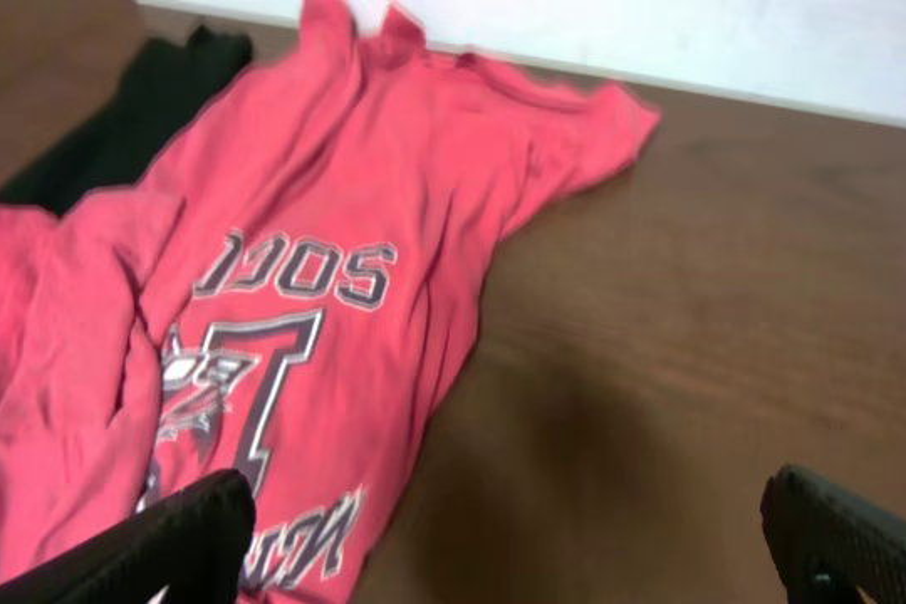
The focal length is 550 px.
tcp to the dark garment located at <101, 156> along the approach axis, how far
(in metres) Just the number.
0.327
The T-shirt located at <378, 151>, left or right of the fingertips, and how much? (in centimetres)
left 9.9
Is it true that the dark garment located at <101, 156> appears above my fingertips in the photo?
yes
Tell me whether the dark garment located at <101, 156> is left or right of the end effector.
left
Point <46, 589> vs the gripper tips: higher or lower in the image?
lower
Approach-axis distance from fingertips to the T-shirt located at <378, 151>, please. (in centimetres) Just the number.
34.2
